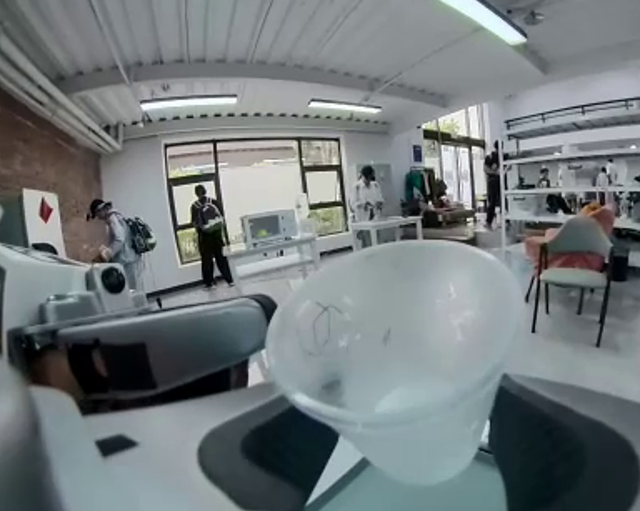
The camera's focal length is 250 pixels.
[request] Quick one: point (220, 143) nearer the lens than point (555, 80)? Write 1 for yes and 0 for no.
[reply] 0
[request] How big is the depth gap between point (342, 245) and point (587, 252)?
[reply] 474 cm.
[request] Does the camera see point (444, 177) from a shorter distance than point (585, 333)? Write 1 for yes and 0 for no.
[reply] 0
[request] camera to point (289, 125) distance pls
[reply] 491 cm.
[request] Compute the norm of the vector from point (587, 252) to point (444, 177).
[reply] 489 cm.
